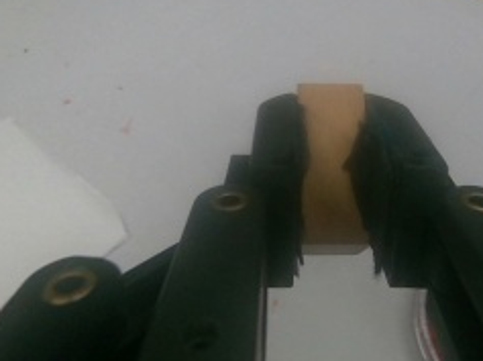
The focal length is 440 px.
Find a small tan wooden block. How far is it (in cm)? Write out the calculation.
Pixel: (333, 102)
Edges: (330, 83), (335, 253)
Span in pixels = √((335 - 330)² + (253 - 83)²) = 170 px
Real span ≈ 3.6 cm
Distance = focal length × real span / span in pixels = 440 × 3.6 / 170 = 9.3 cm
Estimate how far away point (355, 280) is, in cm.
21.9
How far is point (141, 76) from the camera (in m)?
0.29
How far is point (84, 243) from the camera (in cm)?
21.6
